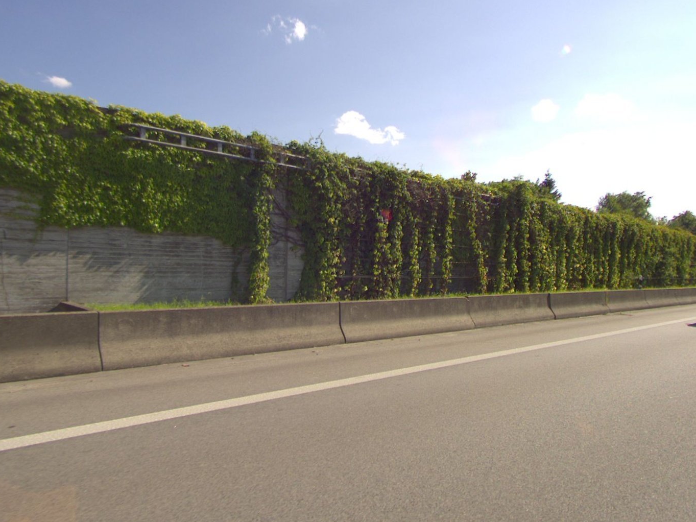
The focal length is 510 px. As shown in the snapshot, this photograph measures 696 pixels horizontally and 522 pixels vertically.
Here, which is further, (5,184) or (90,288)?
(90,288)

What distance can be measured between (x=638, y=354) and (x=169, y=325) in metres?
8.60

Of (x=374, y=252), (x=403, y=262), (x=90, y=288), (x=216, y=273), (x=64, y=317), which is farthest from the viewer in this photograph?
(x=403, y=262)

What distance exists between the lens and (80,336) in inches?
283

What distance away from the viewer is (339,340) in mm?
10551

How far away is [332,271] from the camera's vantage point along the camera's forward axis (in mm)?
12966

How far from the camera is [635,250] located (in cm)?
2779

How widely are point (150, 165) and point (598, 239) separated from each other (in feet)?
71.3

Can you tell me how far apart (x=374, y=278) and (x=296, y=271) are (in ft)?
8.16

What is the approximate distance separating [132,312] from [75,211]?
8.18 ft

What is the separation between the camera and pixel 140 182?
31.6ft

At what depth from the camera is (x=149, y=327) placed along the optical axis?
26.0 feet

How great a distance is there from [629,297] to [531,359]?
16.6 meters

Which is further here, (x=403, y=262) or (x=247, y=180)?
(x=403, y=262)

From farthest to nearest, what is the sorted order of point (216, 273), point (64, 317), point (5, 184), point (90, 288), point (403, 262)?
1. point (403, 262)
2. point (216, 273)
3. point (90, 288)
4. point (5, 184)
5. point (64, 317)

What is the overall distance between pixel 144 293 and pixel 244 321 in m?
2.31

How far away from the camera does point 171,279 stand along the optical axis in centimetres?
1021

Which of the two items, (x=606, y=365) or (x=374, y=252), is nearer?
(x=606, y=365)

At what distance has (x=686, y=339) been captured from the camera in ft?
40.3

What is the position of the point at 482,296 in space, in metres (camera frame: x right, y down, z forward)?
(3.83, 0.99, 14.86)

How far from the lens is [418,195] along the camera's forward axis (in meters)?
15.2

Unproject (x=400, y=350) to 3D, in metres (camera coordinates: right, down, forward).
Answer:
(1.02, 1.68, 9.98)

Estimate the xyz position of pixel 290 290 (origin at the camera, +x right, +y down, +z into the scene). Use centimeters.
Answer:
(-142, 71, 1244)
